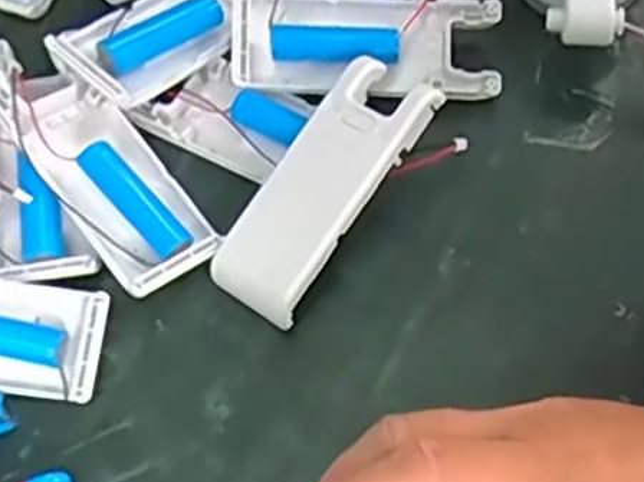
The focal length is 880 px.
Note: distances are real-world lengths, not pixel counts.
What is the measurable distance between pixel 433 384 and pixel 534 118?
0.119 meters

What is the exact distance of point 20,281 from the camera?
33.8 cm

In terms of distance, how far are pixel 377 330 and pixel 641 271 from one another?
104 mm

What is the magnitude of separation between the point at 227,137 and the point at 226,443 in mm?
122

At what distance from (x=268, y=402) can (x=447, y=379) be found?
0.066 m

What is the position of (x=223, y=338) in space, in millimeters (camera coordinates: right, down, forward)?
(-36, 37, 335)

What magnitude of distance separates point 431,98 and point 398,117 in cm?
1.5

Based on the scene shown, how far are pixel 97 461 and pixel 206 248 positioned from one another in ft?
0.278

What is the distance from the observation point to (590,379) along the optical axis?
0.311 meters

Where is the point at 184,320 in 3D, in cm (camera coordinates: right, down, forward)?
(-5.0, 3.0, 34.0)

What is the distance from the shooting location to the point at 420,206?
0.342 m

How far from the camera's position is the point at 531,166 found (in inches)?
13.77

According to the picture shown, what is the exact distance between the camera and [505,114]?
354 millimetres

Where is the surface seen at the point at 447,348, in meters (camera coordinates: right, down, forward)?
(0.047, 0.040, 0.324)

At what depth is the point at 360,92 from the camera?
0.339m

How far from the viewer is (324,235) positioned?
32.3 cm

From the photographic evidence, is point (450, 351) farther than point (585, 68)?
No

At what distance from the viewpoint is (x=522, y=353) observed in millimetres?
321

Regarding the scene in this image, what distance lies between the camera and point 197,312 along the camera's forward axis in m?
0.340
